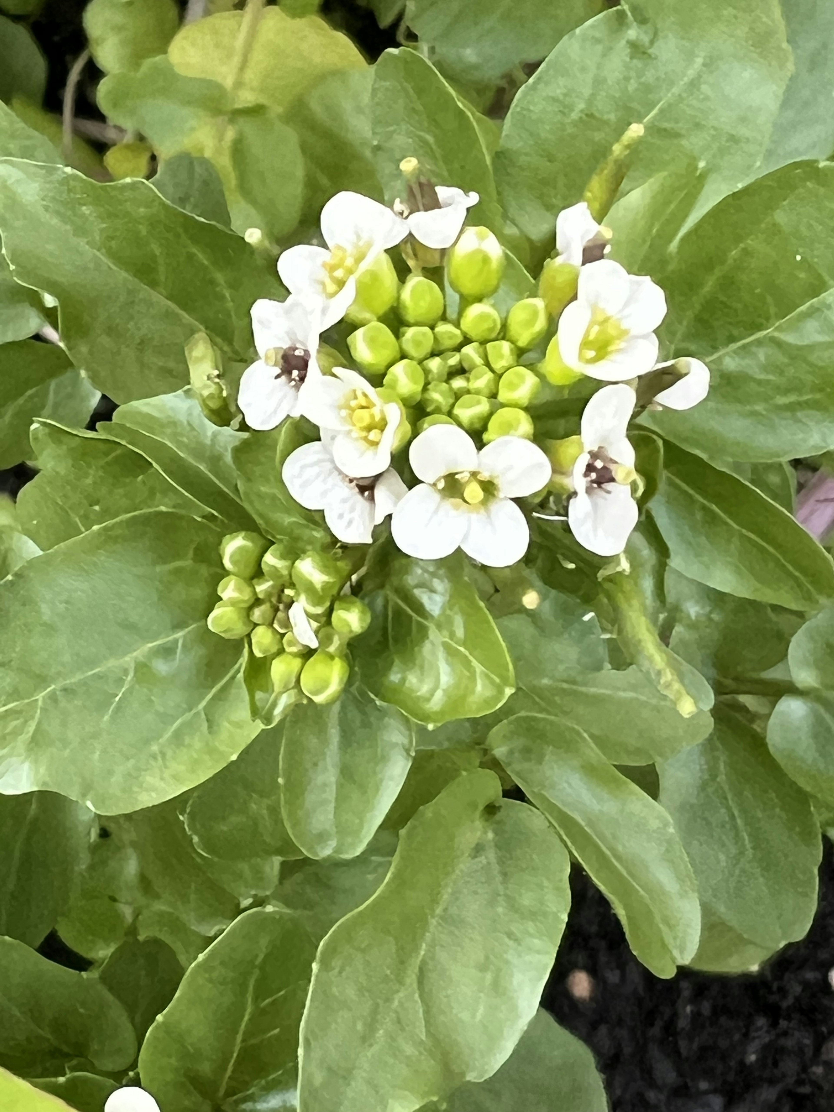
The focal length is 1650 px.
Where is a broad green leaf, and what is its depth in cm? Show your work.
Pixel: (608, 834)
Edge pixels: (519, 714), (693, 952)
Size in the image = √((693 - 519)² + (952 - 714)²) = 295 px
Actual size ≈ 1.4 cm
Distance from the camera = focal length · actual size / size in the image = 1650 · 1.4 / 295 = 7.8 cm
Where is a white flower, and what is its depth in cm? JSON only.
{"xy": [605, 474], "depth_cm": 7.0}
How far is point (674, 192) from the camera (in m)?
0.077
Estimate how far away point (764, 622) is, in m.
0.097
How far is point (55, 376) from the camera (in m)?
0.102
